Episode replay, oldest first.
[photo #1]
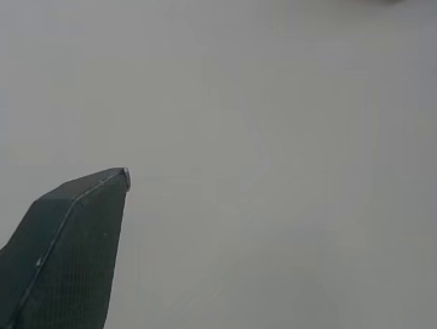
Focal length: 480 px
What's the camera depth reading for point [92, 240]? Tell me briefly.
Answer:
Somewhere near 82 mm.
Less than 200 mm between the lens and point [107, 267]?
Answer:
yes
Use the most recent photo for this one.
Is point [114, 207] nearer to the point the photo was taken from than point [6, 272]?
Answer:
no
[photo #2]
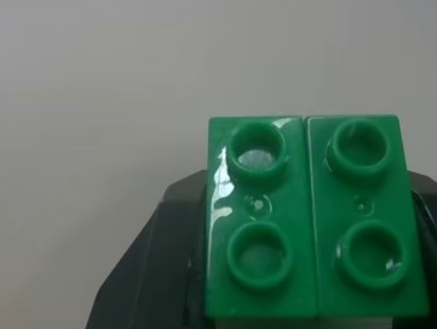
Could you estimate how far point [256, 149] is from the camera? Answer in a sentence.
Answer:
It's about 79 mm away.
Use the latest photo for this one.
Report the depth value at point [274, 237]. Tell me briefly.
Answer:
About 70 mm from the camera.
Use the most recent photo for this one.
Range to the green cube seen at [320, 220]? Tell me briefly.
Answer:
Approximately 72 mm.
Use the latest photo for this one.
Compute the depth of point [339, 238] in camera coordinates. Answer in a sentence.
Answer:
It's 71 mm away.
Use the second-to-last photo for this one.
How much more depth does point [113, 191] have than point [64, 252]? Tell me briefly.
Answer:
Around 22 mm deeper.
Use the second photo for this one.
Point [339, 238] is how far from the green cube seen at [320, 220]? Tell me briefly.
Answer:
Straight line: 4 mm.
